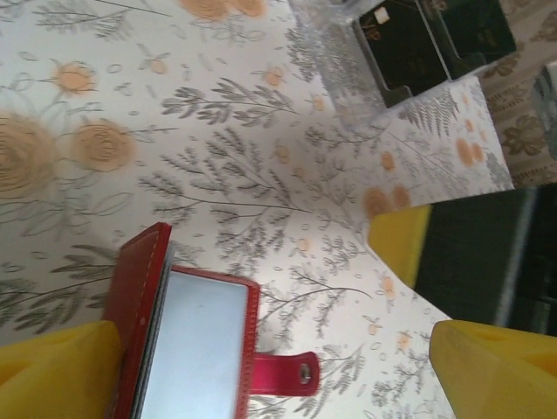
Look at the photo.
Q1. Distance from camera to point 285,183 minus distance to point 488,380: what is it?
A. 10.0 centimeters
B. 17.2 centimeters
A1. B

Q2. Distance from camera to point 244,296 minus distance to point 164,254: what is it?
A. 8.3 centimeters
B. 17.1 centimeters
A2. A

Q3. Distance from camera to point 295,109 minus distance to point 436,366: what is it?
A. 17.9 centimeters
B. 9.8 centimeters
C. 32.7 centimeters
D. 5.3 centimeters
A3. A

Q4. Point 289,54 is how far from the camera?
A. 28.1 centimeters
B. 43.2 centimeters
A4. A

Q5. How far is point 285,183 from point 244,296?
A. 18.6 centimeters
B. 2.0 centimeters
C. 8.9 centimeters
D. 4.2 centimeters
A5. C

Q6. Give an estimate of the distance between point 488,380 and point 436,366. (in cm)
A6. 1.8 centimeters

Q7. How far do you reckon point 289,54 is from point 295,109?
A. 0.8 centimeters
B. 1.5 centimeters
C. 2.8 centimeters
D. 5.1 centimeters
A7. D

